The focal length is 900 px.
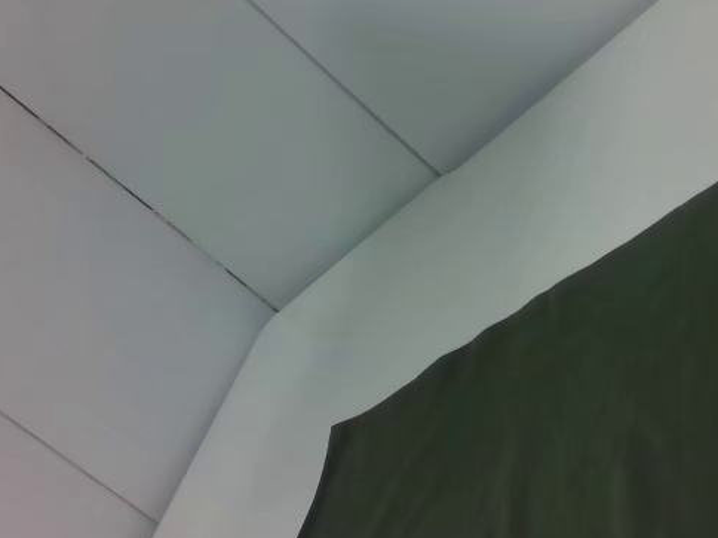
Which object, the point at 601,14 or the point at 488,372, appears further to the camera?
the point at 601,14

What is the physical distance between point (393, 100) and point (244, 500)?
18.97 inches

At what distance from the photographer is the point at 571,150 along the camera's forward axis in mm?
808

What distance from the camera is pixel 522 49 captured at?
3.164ft

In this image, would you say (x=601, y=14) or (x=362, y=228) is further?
(x=362, y=228)

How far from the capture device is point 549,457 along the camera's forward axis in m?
0.512

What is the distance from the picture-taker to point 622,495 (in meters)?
0.439

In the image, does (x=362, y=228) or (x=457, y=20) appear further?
(x=362, y=228)

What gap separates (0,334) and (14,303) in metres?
0.047

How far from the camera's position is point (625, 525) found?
16.66 inches

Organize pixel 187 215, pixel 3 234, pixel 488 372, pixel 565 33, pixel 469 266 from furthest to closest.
pixel 187 215 > pixel 3 234 > pixel 565 33 > pixel 469 266 > pixel 488 372

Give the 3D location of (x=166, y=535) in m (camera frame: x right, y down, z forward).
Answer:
(-0.217, 0.301, 1.032)

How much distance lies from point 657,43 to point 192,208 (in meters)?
0.702

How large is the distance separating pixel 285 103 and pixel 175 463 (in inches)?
18.93

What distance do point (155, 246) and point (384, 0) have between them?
0.520 meters

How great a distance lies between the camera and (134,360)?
1192 mm

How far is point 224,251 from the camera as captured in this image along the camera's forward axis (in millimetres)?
1320

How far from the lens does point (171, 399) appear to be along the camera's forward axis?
1.204m

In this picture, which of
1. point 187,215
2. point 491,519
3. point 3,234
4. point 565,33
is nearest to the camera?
point 491,519

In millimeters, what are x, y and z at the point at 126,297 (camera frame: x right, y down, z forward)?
(-316, 38, 1228)

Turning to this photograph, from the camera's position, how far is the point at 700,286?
0.506 meters

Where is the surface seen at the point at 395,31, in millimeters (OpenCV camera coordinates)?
(41, -266, 998)

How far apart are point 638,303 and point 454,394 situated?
0.171 meters
